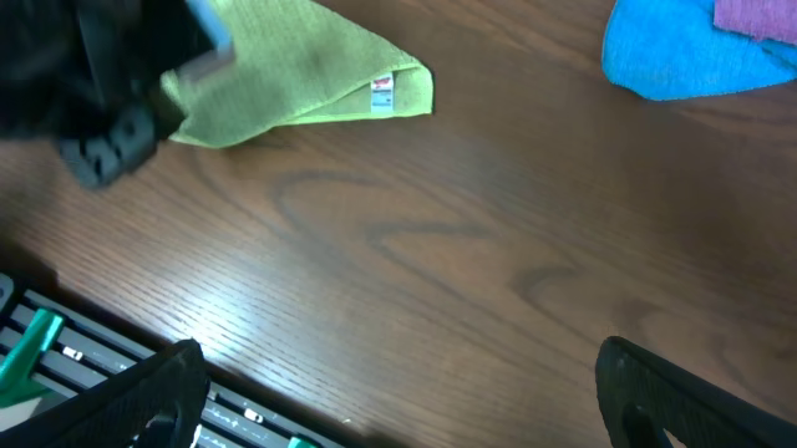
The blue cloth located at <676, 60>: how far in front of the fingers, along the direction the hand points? It's 337 millimeters.
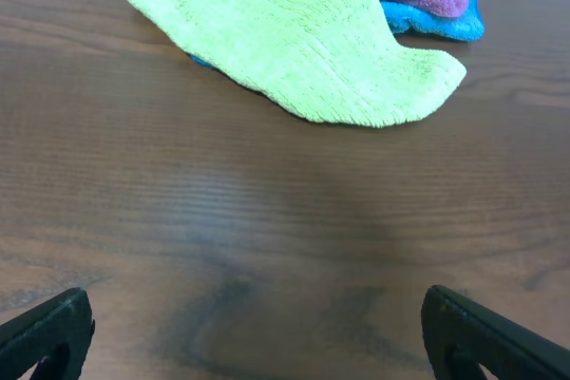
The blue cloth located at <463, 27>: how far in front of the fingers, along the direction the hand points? It's 309 millimeters.
